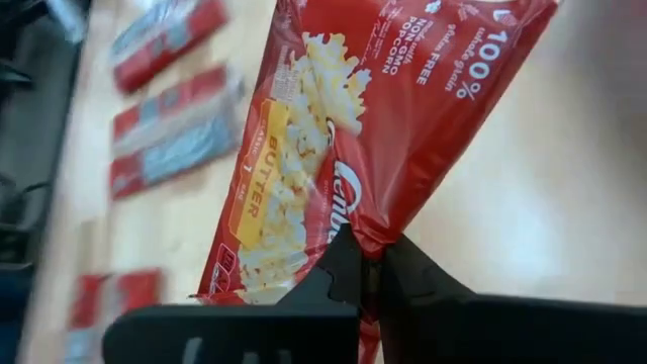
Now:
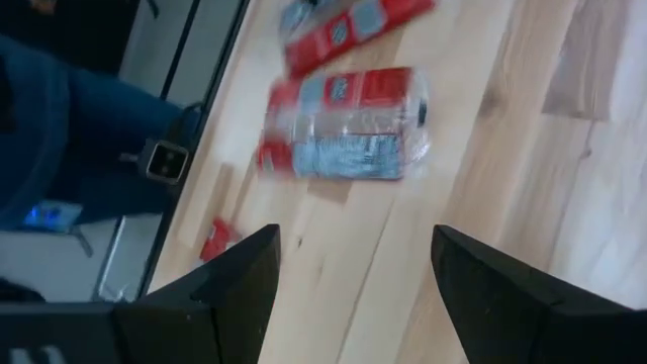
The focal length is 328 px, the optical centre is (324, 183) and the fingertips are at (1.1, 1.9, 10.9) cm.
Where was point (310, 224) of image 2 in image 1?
[182, 225]
